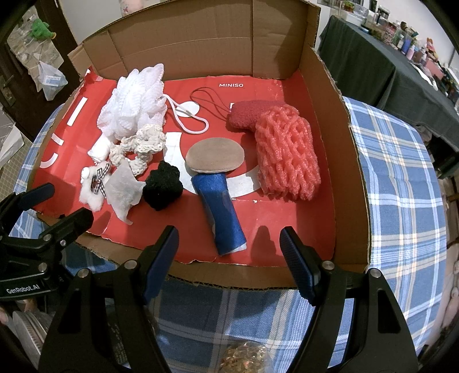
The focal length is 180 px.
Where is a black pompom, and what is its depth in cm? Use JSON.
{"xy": [163, 188], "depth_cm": 14.0}
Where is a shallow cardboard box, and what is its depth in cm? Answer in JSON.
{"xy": [198, 38], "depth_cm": 17.9}
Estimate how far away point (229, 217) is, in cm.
13.8
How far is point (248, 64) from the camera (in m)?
0.214
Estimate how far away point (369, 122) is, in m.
0.196
